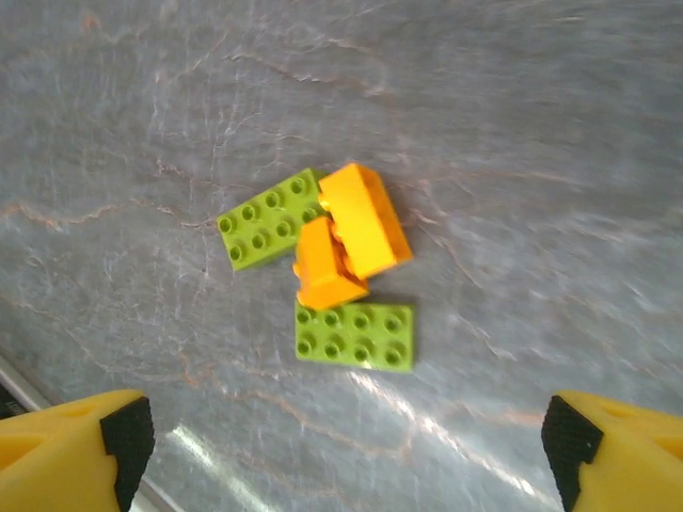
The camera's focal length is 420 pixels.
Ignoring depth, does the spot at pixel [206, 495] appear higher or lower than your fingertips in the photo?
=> Lower
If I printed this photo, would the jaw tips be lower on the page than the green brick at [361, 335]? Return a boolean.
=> True
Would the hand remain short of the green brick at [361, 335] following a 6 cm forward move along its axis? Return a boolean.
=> True
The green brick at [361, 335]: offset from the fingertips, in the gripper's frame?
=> Right 0.7 cm; down 5.6 cm; forward 10.1 cm
